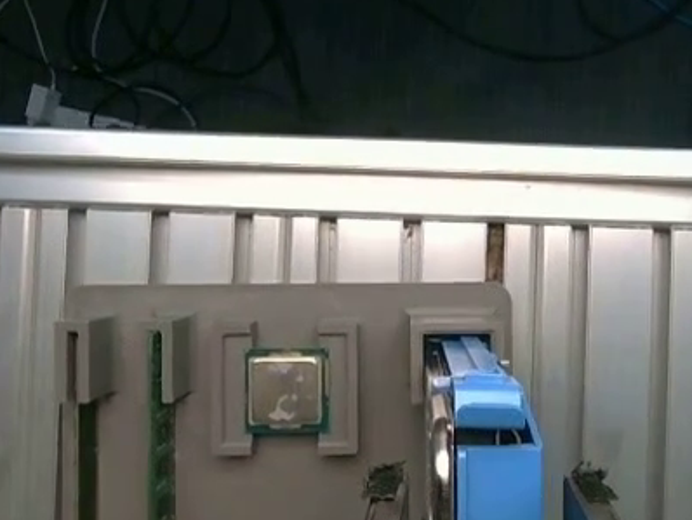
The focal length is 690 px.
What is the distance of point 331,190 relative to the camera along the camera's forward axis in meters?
0.327

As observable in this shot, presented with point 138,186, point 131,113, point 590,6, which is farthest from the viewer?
point 131,113

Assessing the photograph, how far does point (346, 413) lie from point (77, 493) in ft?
0.407

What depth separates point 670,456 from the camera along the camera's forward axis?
1.024 ft

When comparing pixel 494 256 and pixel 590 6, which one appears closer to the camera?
pixel 494 256

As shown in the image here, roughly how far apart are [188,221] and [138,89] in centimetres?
94.5

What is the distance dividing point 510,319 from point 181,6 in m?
1.042

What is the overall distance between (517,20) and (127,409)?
0.989m

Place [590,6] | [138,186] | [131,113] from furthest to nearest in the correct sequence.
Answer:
[131,113] → [590,6] → [138,186]

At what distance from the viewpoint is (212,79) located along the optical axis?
3.863 ft

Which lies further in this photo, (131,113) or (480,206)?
(131,113)

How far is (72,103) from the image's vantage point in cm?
121.3

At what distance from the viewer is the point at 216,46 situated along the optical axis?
117.5 cm

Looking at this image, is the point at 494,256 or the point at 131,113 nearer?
the point at 494,256

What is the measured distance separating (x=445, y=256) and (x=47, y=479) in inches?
8.36

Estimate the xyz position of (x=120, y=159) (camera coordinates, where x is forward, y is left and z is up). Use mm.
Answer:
(336, 105, 48)

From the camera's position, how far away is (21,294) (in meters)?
0.341

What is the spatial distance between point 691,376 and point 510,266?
0.330 ft

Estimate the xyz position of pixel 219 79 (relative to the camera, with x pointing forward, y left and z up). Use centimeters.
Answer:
(117.6, 20.9, 30.5)

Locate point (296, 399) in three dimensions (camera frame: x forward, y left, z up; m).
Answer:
(0.310, 0.021, -0.061)

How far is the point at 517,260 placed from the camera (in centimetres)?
31.9

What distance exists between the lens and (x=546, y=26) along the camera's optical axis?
3.625 feet

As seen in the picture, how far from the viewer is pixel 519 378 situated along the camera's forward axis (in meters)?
0.318
